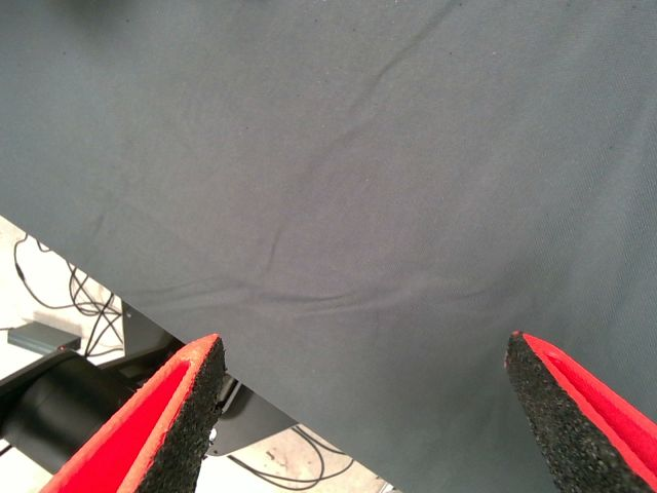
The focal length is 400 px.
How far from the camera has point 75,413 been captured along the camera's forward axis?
0.47m

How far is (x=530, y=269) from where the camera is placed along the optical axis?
0.21 meters

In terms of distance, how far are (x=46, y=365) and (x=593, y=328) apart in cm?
58.3

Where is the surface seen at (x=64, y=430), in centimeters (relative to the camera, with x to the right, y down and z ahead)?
(-31.3, 20.7, 45.8)

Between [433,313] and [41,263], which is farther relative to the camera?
[41,263]

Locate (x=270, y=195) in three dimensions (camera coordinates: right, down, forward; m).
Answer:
(-0.036, -0.035, 0.238)

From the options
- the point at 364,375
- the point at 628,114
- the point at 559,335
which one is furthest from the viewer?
the point at 364,375

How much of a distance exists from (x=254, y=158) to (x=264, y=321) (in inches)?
3.98

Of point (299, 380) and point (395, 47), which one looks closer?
point (395, 47)

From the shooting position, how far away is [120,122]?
25.0cm

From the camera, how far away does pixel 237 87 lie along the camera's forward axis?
0.23m

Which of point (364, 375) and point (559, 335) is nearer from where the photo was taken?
point (559, 335)

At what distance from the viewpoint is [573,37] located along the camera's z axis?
192 millimetres

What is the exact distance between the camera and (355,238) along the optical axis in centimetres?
23.1

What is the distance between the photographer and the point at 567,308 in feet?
0.69

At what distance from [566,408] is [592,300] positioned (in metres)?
0.16

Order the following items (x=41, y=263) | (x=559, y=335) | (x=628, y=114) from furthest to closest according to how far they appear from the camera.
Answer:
(x=41, y=263)
(x=559, y=335)
(x=628, y=114)

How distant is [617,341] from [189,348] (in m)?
0.22

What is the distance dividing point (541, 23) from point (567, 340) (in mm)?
165

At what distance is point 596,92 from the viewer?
0.634 feet

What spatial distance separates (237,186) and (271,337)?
0.10m

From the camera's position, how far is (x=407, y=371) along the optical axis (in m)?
0.24

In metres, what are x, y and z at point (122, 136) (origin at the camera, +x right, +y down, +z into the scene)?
(-0.134, -0.075, 0.251)
